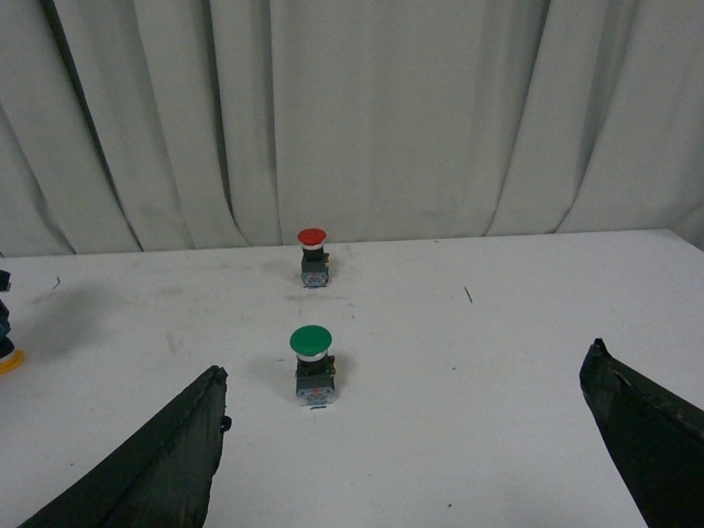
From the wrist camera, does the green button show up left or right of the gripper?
left
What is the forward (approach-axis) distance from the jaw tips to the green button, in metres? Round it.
0.23 metres
